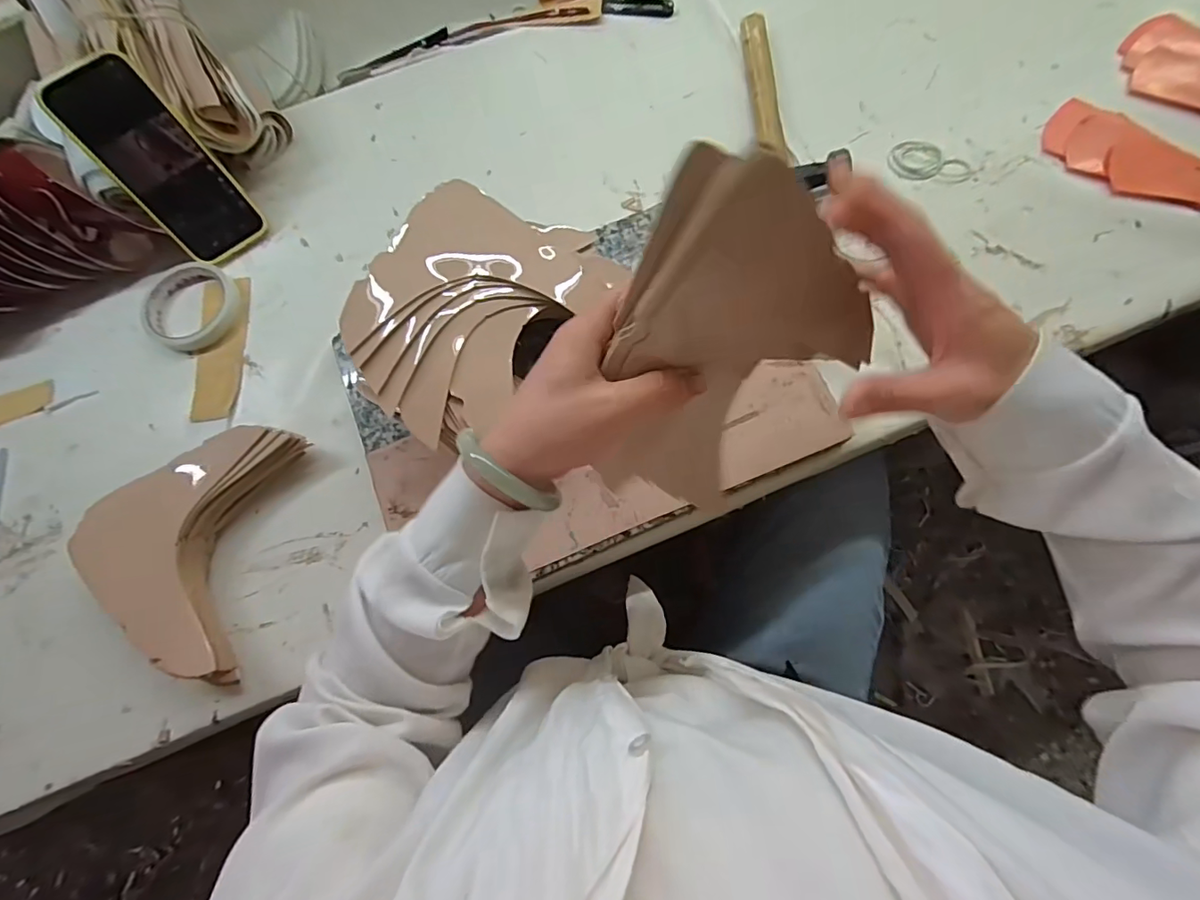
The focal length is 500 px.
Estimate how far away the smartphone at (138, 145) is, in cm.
46.9
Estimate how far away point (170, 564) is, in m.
0.399
